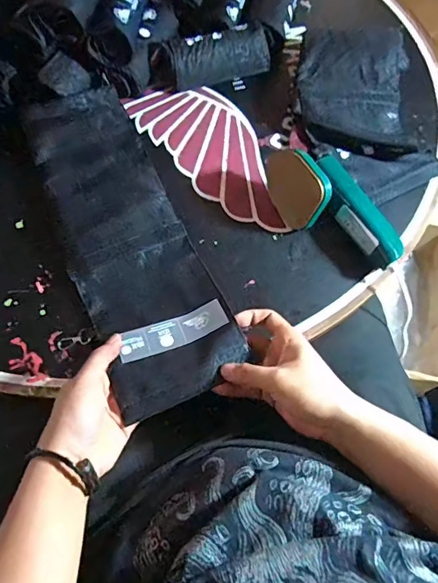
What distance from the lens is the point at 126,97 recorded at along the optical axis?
2.105 feet

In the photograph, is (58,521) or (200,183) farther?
(200,183)

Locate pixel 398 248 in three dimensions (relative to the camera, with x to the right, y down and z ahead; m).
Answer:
(0.203, -0.049, 0.510)

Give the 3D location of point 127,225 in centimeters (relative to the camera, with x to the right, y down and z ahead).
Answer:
(-11.0, -8.0, 54.0)

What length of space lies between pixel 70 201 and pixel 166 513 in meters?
0.38

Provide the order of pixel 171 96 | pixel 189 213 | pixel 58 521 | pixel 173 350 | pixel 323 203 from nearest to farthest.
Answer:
pixel 58 521, pixel 173 350, pixel 323 203, pixel 189 213, pixel 171 96

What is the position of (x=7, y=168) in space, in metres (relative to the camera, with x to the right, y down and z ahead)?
(-0.275, -0.159, 0.583)

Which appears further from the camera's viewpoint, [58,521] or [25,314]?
[25,314]

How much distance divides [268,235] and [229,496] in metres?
0.31

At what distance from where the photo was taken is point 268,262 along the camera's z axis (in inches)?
21.29

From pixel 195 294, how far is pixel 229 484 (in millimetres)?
211

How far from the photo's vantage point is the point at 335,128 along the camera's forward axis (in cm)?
60.7

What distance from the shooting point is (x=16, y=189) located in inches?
22.47

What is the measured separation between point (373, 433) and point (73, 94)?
1.813ft

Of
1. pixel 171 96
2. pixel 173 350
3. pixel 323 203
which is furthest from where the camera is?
pixel 171 96

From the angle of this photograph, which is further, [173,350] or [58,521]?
[173,350]

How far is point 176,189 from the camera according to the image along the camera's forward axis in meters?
0.58

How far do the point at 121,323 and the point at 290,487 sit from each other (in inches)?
9.62

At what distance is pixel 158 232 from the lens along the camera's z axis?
536 mm

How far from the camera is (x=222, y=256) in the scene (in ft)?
1.79

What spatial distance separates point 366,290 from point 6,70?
0.54 metres

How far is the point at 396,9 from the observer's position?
768 mm

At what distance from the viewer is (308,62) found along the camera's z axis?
635 millimetres
